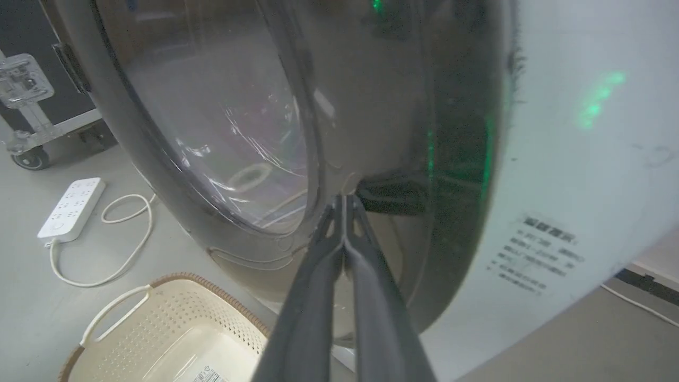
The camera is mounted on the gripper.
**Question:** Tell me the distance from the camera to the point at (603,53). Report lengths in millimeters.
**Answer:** Depth: 73mm.

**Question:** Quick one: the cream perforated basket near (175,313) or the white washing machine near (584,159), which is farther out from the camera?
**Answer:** The more distant is the cream perforated basket.

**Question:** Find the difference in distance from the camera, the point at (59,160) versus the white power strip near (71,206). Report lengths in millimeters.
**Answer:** The point at (59,160) is 207mm farther back.

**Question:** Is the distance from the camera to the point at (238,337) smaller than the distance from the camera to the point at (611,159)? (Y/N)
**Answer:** N

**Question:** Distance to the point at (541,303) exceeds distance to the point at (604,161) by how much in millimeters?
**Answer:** Roughly 47mm farther from the camera.

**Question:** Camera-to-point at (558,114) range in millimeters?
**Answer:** The point at (558,114) sits about 88mm away.

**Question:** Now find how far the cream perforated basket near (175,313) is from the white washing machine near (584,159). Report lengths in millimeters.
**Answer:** Roughly 625mm.

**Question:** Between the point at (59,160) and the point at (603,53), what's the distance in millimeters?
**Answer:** About 1442mm, straight-line.

